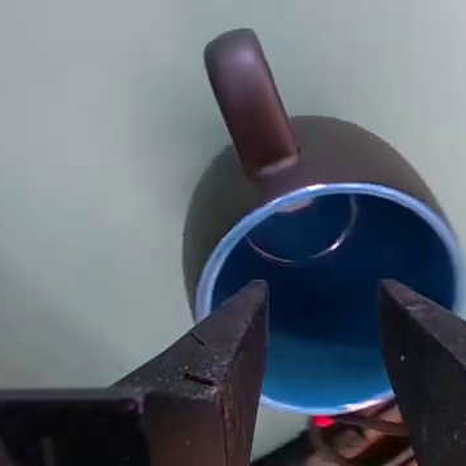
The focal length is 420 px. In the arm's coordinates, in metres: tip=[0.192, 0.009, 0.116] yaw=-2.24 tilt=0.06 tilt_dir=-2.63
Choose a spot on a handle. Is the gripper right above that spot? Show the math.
Handle: at (238, 71)
Spot straight below the gripper: (300, 179)
Offset right in the picture: about -0.024 m
Offset up in the picture: about 0.056 m
Picture right, in the arm's axes = (cos(yaw), sin(yaw)) = (cos(-2.24), sin(-2.24)) = (-0.620, -0.784)
Picture up, in the arm's axes = (-sin(yaw), cos(yaw)) = (0.784, -0.620)
Move = offset right * picture right + offset up * picture up = -0.024 * (-0.620, -0.784) + 0.056 * (0.784, -0.620) = (0.059, -0.016) m
Target = tip + move = (0.192, 0.009) + (0.059, -0.016) = (0.251, -0.007) m
Distance to move = sqrt(0.059^2 + (-0.016)^2) = 0.061 m
Lined up (within 0.02 m)? 0.061 >= 0.02, so no
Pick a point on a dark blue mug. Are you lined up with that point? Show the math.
Dark blue mug: at (316, 218)
Spot straight below the gripper: (300, 179)
Offset right in the picture: about 0.009 m
Offset up in the picture: about -0.021 m
Picture right, in the arm's axes = (cos(yaw), sin(yaw)) = (cos(-2.24), sin(-2.24)) = (-0.620, -0.784)
Picture up, in the arm's axes = (-sin(yaw), cos(yaw)) = (0.784, -0.620)
Move = offset right * picture right + offset up * picture up = 0.009 * (-0.620, -0.784) + (-0.021) * (0.784, -0.620) = (-0.022, 0.006) m
Target = tip + move = (0.192, 0.009) + (-0.022, 0.006) = (0.170, 0.015) m
Distance to move = sqrt((-0.022)^2 + 0.006^2) = 0.023 m
Lined up (within 0.02 m)? 0.023 >= 0.02, so no
